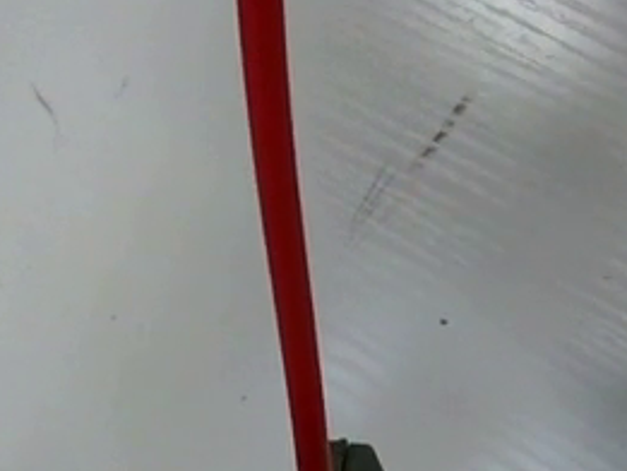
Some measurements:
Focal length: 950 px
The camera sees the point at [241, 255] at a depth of 0.288 m.
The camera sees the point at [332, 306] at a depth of 0.272 m.
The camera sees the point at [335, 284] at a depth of 0.271 m.
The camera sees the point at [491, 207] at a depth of 0.245 m.
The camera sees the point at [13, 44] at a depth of 0.334 m.
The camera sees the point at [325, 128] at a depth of 0.270 m.
